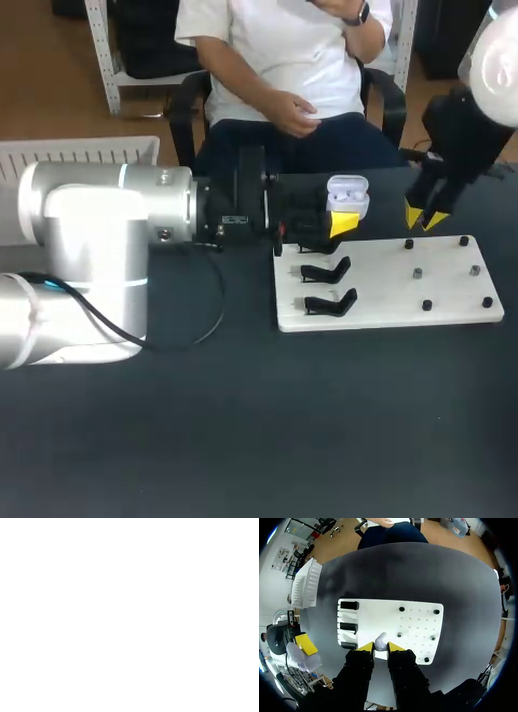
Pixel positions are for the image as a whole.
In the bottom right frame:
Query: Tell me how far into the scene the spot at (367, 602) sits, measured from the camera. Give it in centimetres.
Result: The camera is 21.7 centimetres from the spot at (367, 602).
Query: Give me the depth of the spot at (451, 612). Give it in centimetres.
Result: 16.2 centimetres from the camera.
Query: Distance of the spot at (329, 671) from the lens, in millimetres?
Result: It's roughly 308 millimetres from the lens.
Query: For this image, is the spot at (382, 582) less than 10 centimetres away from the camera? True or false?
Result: False.
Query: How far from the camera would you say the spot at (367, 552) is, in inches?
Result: 8.9 inches from the camera.
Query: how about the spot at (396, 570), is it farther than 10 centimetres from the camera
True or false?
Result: True.
